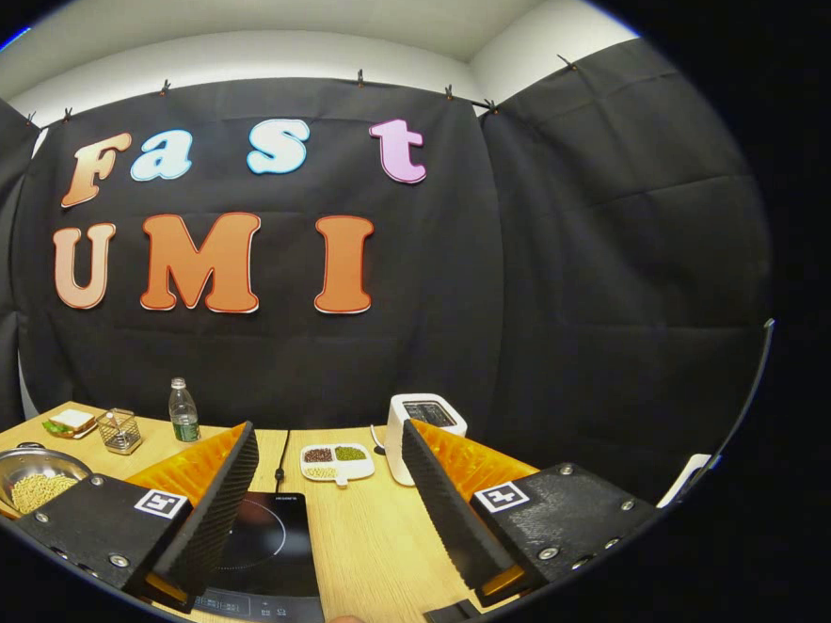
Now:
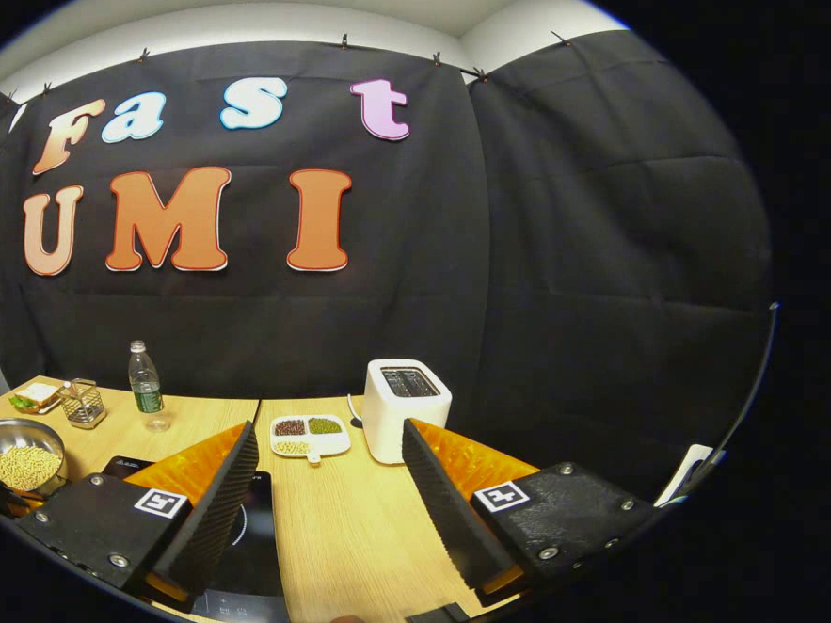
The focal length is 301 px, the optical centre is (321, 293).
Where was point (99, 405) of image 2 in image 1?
[135, 433]
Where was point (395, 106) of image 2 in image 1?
[412, 148]
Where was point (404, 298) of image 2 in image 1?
[423, 335]
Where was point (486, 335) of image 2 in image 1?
[500, 366]
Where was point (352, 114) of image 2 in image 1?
[372, 157]
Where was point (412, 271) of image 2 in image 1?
[431, 310]
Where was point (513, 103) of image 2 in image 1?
[523, 136]
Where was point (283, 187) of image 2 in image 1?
[310, 233]
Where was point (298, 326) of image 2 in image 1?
[326, 363]
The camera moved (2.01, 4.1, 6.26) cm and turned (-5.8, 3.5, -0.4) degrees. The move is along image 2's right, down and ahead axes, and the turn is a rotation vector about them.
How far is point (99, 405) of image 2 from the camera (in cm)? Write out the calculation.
Same point in image 1: (135, 433)
Lens distortion: too large to triangulate
Estimated depth ≈ 52.0 cm
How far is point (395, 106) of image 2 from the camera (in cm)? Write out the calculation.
Same point in image 1: (412, 148)
Lens distortion: too large to triangulate
Estimated depth ≈ 77.6 cm
